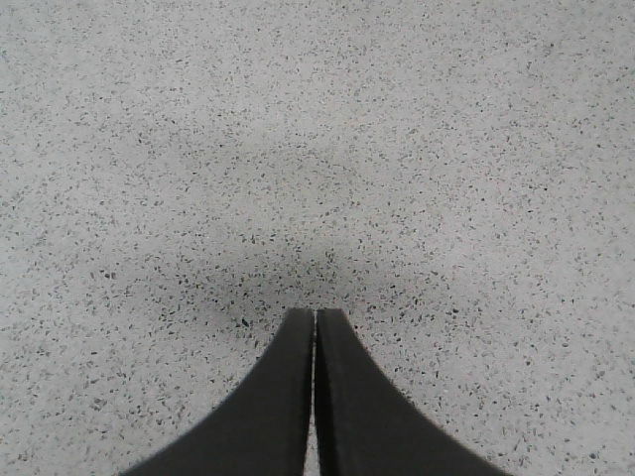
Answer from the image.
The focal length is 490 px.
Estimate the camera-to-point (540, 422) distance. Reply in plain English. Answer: Its depth is about 256 millimeters.
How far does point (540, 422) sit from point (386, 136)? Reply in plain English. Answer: 191 millimeters
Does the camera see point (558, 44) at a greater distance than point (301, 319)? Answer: Yes.
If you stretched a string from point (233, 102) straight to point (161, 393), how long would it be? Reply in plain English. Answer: The distance is about 192 millimeters.
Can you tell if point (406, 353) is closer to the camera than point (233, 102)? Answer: Yes.
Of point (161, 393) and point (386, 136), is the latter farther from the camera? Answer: Yes.
